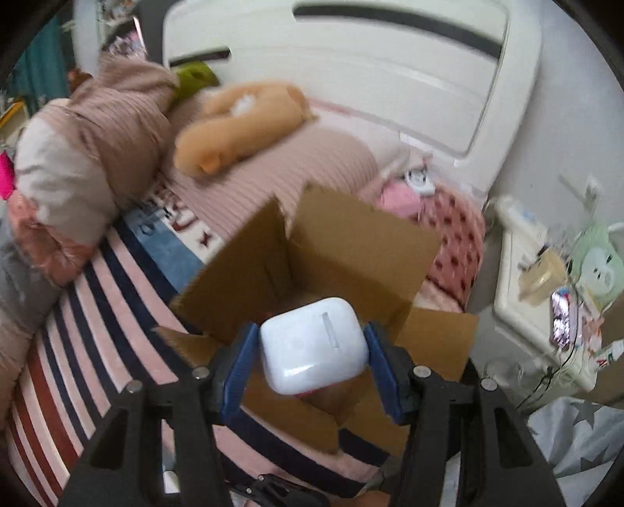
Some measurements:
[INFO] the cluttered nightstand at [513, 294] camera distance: 34.7cm
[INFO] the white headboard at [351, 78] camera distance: 45.2cm
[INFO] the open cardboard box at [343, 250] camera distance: 23.6cm
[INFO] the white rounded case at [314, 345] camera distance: 10.4cm
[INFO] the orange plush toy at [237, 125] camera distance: 37.0cm
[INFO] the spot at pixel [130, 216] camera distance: 45.2cm
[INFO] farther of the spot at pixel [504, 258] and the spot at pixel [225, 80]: The spot at pixel [225, 80]
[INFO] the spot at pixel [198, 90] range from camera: 54.7cm
